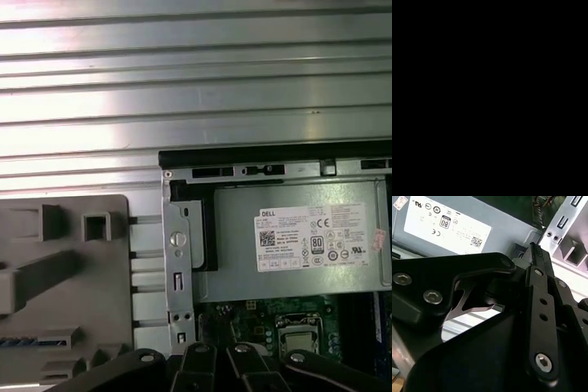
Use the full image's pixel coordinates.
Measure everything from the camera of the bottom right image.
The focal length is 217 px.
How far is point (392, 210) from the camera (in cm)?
20.1
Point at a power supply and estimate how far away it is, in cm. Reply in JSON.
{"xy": [455, 218], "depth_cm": 20.3}
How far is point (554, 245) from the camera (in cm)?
19.9
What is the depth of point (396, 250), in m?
0.213
